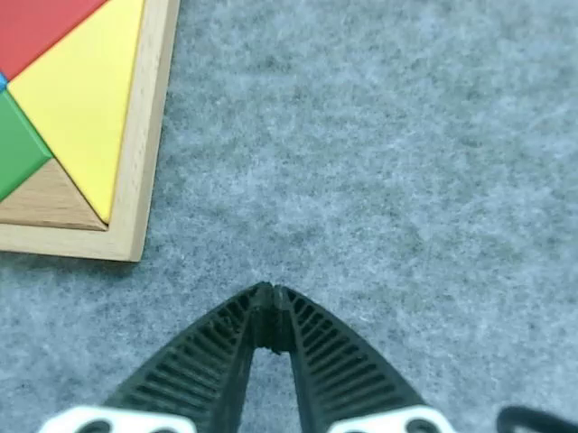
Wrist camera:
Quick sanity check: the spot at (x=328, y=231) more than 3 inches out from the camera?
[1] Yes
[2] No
1

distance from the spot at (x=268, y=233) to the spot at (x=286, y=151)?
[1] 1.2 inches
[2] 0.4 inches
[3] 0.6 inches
1

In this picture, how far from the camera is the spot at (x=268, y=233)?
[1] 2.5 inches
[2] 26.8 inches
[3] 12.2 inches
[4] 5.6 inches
4

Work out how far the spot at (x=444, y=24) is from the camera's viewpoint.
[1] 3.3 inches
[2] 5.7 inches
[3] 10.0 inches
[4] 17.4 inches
2

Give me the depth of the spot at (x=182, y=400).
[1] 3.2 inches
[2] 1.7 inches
1

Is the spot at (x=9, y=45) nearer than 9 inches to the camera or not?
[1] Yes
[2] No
1

